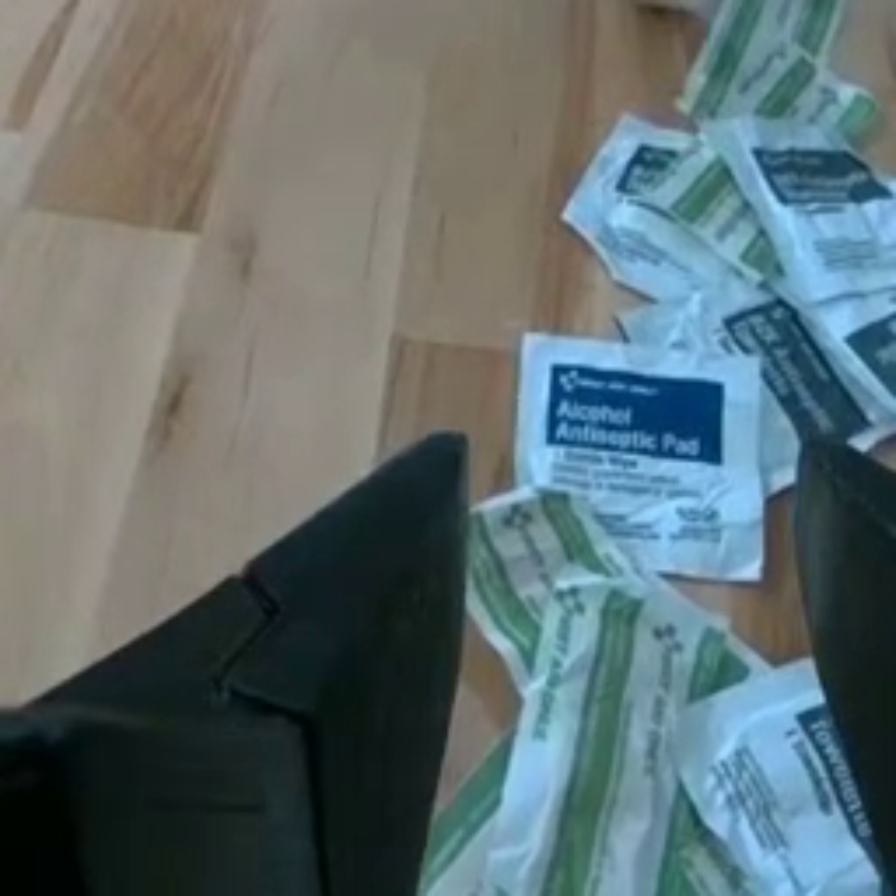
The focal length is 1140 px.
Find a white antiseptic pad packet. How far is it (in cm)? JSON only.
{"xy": [635, 418], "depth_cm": 23.9}
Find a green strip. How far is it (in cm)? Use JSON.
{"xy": [582, 838], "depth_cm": 18.3}
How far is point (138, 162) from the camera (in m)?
0.256
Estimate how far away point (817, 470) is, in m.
0.101
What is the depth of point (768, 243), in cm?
27.2
